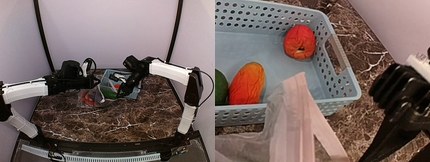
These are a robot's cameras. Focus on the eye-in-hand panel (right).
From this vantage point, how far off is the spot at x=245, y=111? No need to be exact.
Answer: 29 centimetres
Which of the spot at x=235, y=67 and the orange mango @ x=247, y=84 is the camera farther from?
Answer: The spot at x=235, y=67
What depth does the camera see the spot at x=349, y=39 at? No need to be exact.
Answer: 62 centimetres
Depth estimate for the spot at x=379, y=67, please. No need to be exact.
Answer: 62 centimetres
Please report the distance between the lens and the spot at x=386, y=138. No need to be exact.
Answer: 19 centimetres
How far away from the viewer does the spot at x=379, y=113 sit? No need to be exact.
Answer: 52 centimetres
